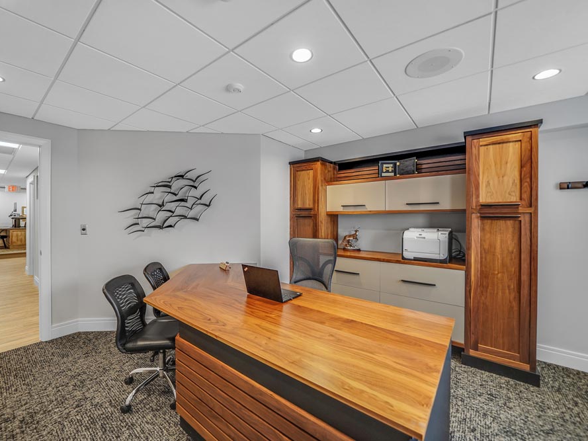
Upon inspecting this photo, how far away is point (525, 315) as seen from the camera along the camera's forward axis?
7.85ft

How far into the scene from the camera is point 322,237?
12.5 ft

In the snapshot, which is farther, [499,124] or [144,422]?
[499,124]

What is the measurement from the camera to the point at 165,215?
134 inches

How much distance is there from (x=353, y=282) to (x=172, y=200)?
2.61 meters

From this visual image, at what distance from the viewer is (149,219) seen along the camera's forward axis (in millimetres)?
3351

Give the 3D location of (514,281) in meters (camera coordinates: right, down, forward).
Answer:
(2.00, 0.56, 2.45)

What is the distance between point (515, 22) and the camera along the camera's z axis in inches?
59.7

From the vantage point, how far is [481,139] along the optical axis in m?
2.56

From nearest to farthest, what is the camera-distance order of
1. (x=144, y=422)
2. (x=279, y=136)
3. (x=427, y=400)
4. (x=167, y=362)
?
(x=427, y=400), (x=144, y=422), (x=167, y=362), (x=279, y=136)

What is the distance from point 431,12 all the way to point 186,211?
10.3ft

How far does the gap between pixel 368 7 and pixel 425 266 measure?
2470mm

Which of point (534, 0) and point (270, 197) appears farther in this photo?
point (270, 197)

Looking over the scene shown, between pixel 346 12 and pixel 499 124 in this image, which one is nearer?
pixel 346 12

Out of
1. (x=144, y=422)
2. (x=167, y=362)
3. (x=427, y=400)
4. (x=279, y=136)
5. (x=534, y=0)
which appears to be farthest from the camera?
(x=279, y=136)

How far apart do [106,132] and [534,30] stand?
4157mm

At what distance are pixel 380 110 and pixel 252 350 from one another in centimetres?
259

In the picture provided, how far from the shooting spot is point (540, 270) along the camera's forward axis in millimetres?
2756

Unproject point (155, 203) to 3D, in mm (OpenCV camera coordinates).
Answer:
(-1845, -226, 3354)

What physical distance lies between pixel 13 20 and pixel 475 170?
359 cm

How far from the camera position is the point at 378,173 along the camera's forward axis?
3543 millimetres

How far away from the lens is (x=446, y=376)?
1.28 metres

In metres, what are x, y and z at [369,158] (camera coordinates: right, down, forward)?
(1.05, -0.87, 3.70)
